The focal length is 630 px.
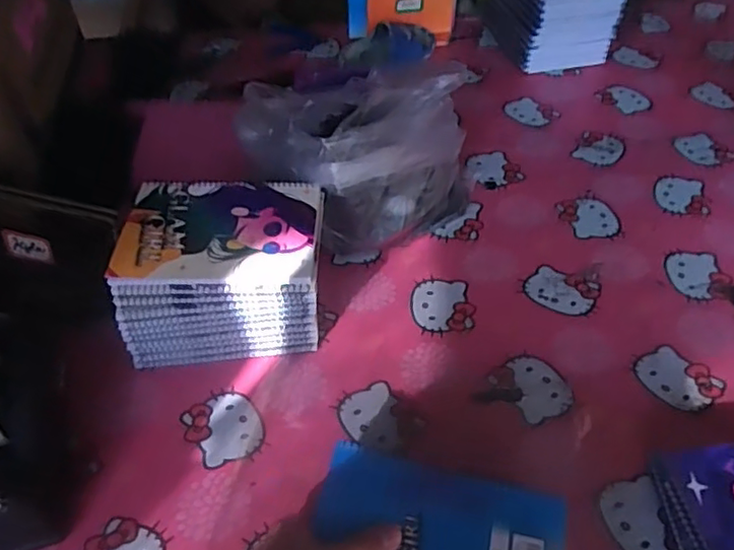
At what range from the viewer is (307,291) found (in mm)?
616

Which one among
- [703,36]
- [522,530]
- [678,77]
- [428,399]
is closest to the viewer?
[522,530]

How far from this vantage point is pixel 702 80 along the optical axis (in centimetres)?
111.2

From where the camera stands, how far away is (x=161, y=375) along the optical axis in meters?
0.689

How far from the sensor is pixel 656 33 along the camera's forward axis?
4.043 feet

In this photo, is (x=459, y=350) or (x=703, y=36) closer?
(x=459, y=350)

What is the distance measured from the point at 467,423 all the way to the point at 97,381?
0.393 meters

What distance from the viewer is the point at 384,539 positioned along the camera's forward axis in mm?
485

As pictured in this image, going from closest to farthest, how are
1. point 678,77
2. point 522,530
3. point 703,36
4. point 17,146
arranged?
point 522,530
point 17,146
point 678,77
point 703,36

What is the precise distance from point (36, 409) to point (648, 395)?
2.030 ft

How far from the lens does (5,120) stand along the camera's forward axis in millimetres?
798

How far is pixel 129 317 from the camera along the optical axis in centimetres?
63.1

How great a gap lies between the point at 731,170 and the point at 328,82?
630 mm

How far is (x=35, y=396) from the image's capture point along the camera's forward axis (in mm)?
627

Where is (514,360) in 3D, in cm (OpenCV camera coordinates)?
(16.2, 9.5, 69.2)

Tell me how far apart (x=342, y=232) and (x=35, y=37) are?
1.896 ft

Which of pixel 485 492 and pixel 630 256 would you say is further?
pixel 630 256

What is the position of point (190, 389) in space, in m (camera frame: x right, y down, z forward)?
(-0.188, 0.122, 0.673)

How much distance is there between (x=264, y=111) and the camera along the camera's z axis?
759 mm

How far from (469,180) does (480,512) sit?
0.520 m

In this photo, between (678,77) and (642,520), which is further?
(678,77)

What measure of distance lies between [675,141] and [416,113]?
469mm

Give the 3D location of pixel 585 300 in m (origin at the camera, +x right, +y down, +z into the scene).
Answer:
(0.261, 0.031, 0.748)
